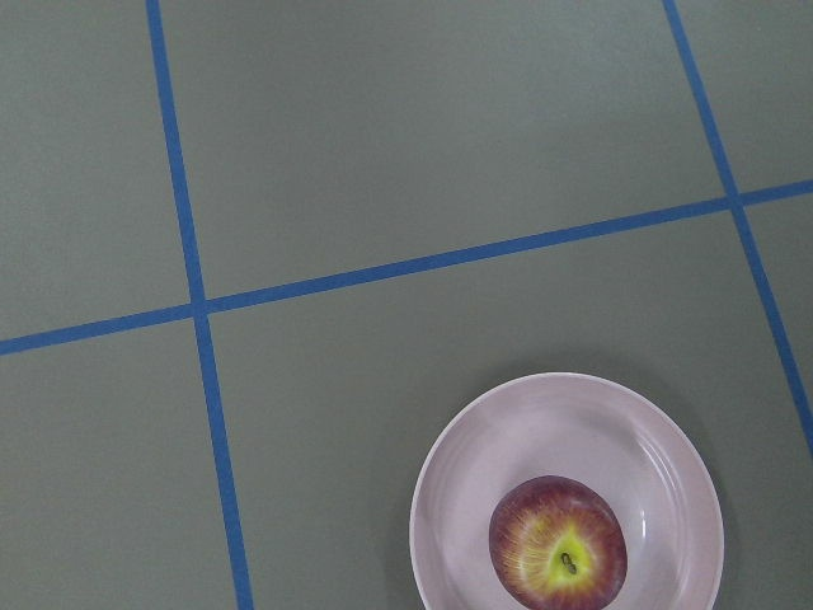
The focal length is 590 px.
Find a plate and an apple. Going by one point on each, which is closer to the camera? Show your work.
Plate: pixel (577, 426), depth ≈ 40.6 cm
Apple: pixel (557, 547), depth ≈ 32.7 cm
Comparison: 32.7 < 40.6
Closer to the camera: apple
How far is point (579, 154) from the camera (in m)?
0.449
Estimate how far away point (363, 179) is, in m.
0.438
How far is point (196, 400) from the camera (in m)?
0.404
